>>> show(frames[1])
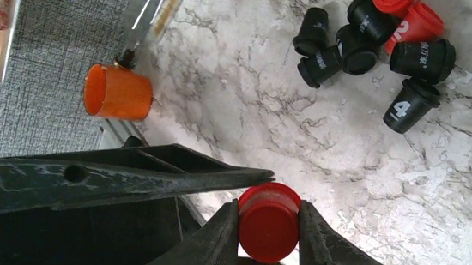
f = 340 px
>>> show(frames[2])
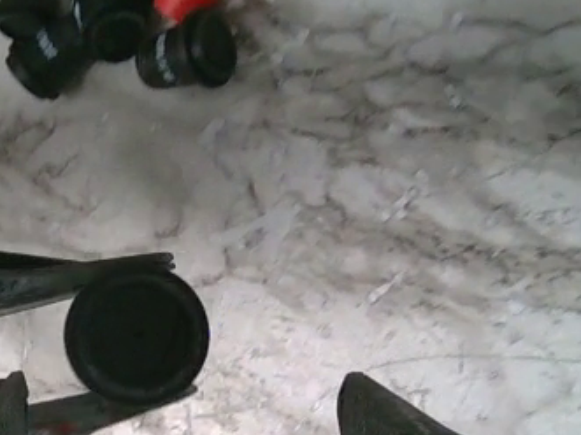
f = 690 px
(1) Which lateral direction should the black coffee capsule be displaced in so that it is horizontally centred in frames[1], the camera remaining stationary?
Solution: Left
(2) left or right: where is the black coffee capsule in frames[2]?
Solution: Left
